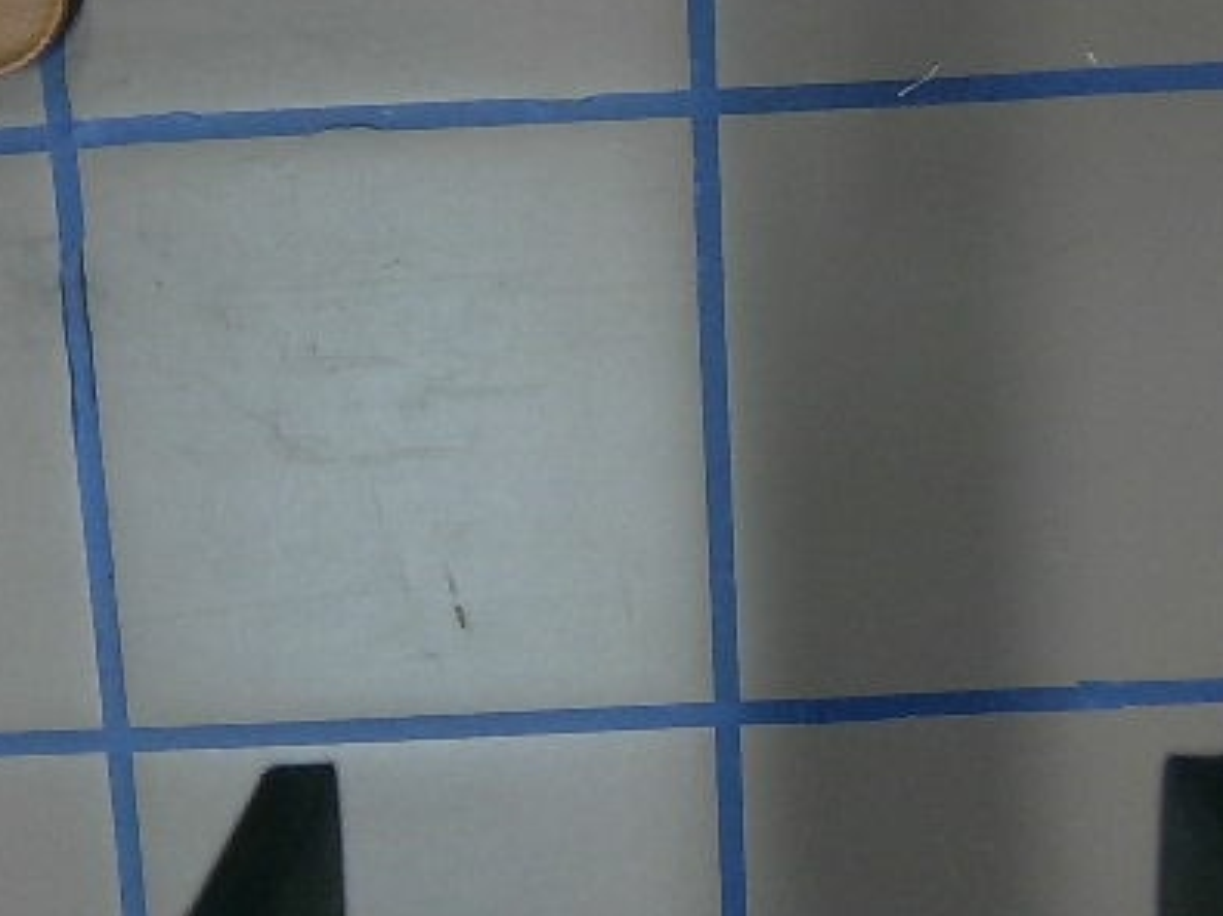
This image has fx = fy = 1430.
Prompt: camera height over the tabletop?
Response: 53.9 cm

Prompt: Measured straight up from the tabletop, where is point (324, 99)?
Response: 0.0 cm

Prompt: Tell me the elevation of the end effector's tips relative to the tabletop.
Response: 38.7 cm

